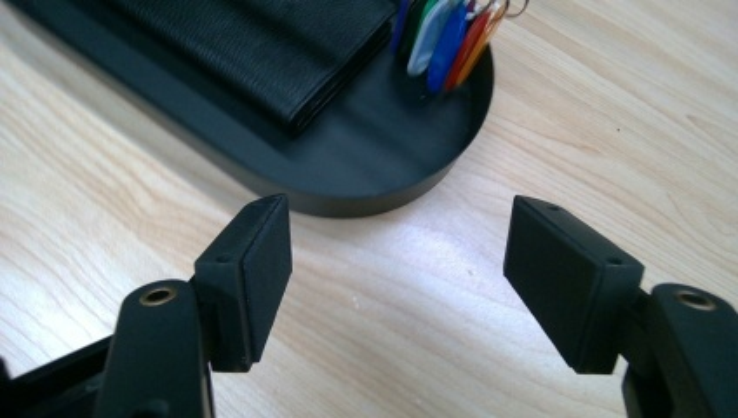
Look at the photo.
1. which of the tray at [375, 164] and pixel [505, 94] does the camera see from farther away
Pixel [505, 94].
2. Give the 3D distance separating the black wallet at [261, 44] and the tray at [375, 164].
84 mm.
3. Estimate depth: the black wallet at [261, 44].
192 mm.
4. Compare the depth of pixel [437, 279] and pixel [615, 56]; which is closer to the camera?
Pixel [437, 279].
5. Tell me if pixel [174, 331] is nearer to the camera than 81 mm. Yes or no?
Yes.
6. How far off is pixel [274, 173] from whoever took this picture?
187 mm.
7. Tell me how far into the scene pixel [328, 183] sits, measured from the camera.
188 mm.
8. Determine the distance from pixel [328, 183] to pixel [418, 87].
78 mm.
